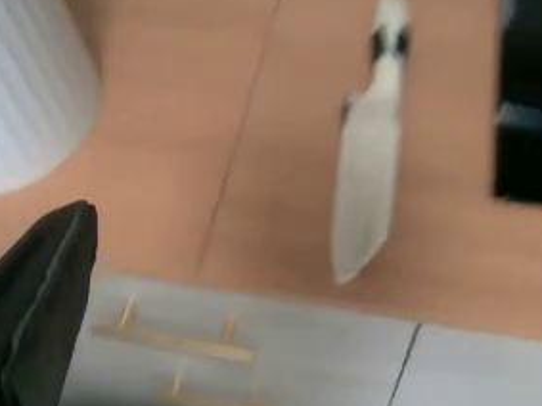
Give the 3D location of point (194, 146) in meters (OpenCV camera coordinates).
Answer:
(-0.058, -0.043, 0.490)

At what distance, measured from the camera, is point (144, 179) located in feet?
1.568

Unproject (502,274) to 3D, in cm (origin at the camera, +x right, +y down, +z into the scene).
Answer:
(15.8, 4.9, 42.0)

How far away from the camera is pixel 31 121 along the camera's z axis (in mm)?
436

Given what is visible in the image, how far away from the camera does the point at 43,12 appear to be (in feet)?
1.347

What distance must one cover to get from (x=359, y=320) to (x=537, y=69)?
25.4 centimetres

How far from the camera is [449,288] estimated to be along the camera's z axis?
418 millimetres

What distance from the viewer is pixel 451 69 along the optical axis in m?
0.510

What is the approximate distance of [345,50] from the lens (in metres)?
0.530

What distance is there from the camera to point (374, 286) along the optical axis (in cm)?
42.2

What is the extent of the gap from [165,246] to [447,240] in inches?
7.80

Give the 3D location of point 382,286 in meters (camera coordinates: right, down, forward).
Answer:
(0.076, 0.057, 0.421)

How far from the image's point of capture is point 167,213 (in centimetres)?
46.1

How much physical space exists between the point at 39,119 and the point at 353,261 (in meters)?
0.237

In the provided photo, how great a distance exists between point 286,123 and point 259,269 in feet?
0.412

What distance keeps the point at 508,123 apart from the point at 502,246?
0.106 m

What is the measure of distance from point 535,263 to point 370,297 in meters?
0.117

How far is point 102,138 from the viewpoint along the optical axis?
0.500 metres
